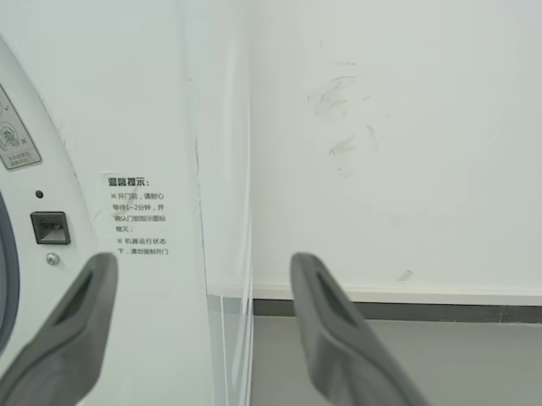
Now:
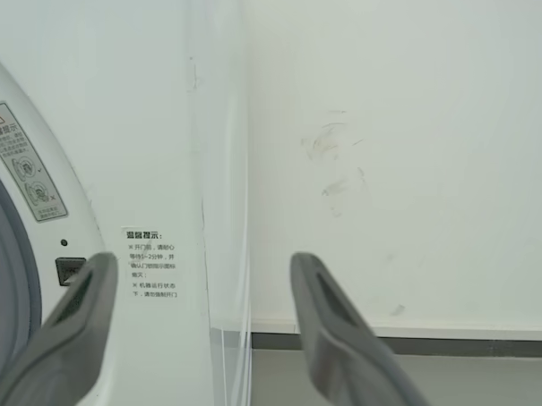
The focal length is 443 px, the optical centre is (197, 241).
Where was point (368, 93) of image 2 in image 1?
[380, 43]
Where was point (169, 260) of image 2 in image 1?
[158, 212]
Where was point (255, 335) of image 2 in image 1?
[258, 302]
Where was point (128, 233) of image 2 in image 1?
[110, 180]
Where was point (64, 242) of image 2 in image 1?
[39, 194]
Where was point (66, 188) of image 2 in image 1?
[38, 129]
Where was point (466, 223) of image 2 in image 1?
[480, 184]
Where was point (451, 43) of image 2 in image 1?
out of view
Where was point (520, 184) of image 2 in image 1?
[539, 142]
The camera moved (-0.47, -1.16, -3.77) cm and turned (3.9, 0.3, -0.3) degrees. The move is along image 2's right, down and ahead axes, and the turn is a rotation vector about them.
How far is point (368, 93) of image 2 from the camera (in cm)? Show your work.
Match in image 1: (380, 43)
Lens distortion: small
Corrected for the turn = (380, 43) rotated by (-3.9, -0.3, 0.3) degrees = (373, 79)
Shift in y = 79 − 93 = -14 px
Pixels from centre = 79 − 241 = -162 px
Depth = (focal length × move down − pixels from centre × move ahead) ÷ shift = (443 × (-1.16) − (-162) × (-3.77)) ÷ (-14) = (-513.88 − 610.74) ÷ (-14) = -1124.62 ÷ (-14) = 80.3 cm
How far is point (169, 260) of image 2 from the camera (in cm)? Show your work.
Match in image 1: (158, 212)
Lens distortion: small
Corrected for the turn = (158, 212) rotated by (-3.9, -0.3, 0.3) degrees = (156, 242)
Shift in y = 242 − 260 = -18 px
Pixels from centre = 242 − 241 = 1 px
Depth = (focal length × move down − pixels from centre × move ahead) ÷ shift = (443 × (-1.16) − 1 × (-3.77)) ÷ (-18) = (-513.88 − (-3.77)) ÷ (-18) = -510.11 ÷ (-18) = 28.3 cm
